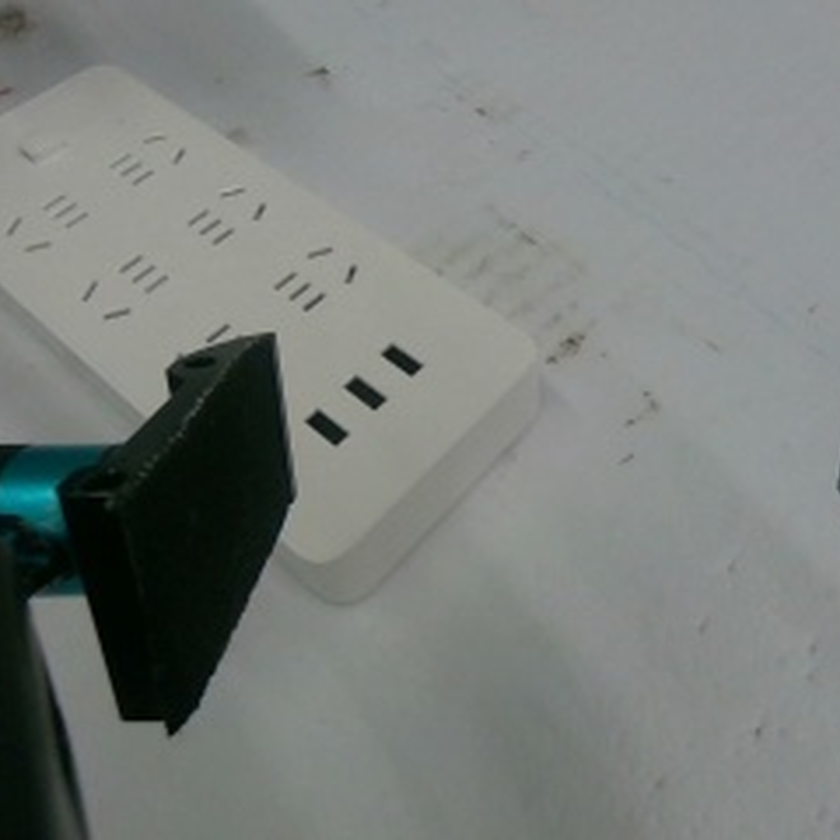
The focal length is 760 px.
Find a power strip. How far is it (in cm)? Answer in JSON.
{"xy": [159, 246], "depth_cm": 23.3}
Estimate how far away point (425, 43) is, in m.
0.338
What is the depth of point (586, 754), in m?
0.183
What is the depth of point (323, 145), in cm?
30.2
